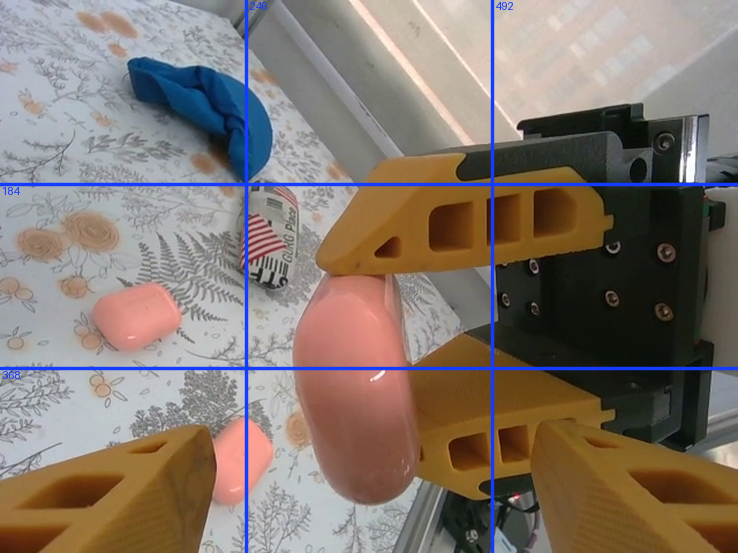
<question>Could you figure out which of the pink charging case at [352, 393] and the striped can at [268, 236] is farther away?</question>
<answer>the striped can</answer>
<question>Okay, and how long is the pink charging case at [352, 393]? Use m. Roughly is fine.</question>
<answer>0.04m</answer>
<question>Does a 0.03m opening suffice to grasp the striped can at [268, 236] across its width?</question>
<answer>no</answer>
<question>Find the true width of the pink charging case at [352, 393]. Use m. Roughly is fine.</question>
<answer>0.02m</answer>
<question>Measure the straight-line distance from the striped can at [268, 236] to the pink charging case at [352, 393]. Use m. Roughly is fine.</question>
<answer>0.41m</answer>
